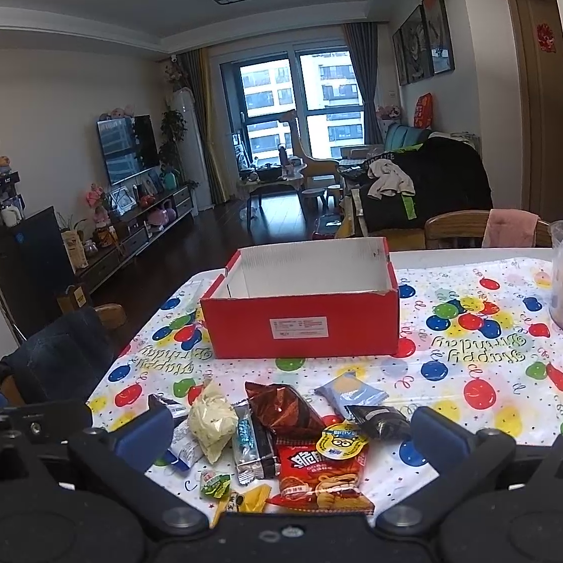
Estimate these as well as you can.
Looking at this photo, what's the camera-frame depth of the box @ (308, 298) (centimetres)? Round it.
50
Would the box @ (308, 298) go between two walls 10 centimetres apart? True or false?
False
